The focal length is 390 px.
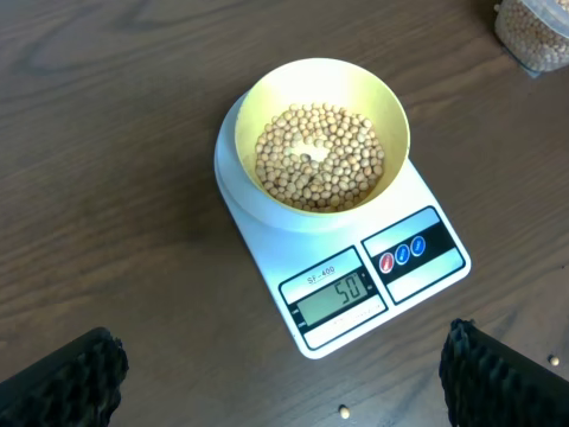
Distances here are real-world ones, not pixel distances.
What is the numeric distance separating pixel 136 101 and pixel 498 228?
0.348 metres

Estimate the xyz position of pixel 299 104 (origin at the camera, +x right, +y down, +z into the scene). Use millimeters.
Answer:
(12, -87, 309)

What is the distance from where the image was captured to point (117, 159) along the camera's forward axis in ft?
1.142

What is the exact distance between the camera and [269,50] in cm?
38.5

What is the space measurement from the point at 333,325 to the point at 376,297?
3.9cm

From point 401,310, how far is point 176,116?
0.261m

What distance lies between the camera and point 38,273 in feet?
1.034

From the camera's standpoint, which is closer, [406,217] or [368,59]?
[406,217]

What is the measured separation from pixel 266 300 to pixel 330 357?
2.59 inches

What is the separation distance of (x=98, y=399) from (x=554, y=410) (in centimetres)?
9.1

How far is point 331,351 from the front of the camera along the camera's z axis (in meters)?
0.283

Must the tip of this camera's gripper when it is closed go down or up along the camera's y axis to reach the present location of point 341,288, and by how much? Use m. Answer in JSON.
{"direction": "down", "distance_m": 0.023}

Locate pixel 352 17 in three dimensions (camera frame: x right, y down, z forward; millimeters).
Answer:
(71, -204, 399)

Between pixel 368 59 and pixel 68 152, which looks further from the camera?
pixel 368 59

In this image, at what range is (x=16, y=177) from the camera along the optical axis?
34.3 cm

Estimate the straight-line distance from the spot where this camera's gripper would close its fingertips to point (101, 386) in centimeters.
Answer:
4.2

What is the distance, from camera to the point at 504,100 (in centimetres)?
36.7

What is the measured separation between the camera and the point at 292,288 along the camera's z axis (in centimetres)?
29.1

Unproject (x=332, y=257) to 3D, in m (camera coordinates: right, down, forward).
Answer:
(0.037, 0.034, 0.297)

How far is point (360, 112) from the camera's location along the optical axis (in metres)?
0.301

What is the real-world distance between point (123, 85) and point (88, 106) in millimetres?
39

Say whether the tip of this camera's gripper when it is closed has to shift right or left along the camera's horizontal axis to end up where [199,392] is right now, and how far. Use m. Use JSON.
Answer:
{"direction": "left", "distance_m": 0.062}

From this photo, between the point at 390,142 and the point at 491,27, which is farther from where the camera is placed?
the point at 491,27

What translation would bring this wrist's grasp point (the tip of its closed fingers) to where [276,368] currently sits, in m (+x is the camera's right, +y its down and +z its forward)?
(-0.005, 0.084, 0.197)

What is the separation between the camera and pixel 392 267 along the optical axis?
298mm

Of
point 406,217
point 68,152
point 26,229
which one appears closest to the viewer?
point 406,217

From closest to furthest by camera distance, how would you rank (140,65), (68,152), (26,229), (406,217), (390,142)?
(390,142)
(406,217)
(26,229)
(68,152)
(140,65)
